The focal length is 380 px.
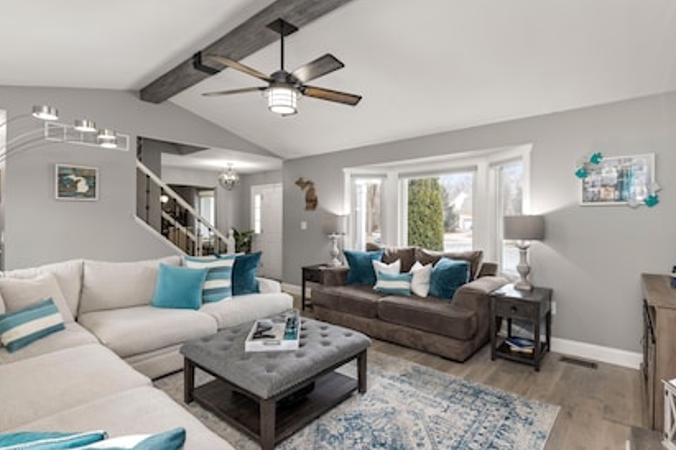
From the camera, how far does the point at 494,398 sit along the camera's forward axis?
2.80 m

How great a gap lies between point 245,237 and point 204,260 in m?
4.18

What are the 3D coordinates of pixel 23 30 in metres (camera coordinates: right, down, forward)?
(-2.26, -1.40, 2.38)

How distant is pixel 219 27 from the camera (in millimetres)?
3000

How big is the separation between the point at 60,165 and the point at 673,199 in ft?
18.8

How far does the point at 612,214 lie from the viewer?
3703 millimetres

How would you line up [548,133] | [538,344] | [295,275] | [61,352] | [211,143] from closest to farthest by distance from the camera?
[61,352]
[538,344]
[548,133]
[211,143]
[295,275]

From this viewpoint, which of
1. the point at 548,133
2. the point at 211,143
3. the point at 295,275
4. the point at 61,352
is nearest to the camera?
the point at 61,352

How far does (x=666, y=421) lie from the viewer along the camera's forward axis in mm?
2267

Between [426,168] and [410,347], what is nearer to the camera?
[410,347]

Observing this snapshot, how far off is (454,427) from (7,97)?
4.89 meters

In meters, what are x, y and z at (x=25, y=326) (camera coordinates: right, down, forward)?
(-1.94, 0.63, 2.05)

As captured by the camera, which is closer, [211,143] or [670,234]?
[670,234]

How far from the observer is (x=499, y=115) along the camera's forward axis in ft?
13.6

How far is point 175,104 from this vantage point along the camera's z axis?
4.80 metres

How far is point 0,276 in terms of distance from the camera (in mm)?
2365

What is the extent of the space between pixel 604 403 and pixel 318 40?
342 centimetres

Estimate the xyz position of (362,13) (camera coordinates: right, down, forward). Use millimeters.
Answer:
(141, -1586, 2915)

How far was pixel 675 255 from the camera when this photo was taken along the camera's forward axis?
3.48m

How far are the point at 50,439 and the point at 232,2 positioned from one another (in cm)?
282

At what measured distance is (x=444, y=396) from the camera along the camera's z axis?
277 centimetres

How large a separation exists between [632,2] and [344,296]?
10.3 feet

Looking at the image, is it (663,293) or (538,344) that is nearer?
(663,293)
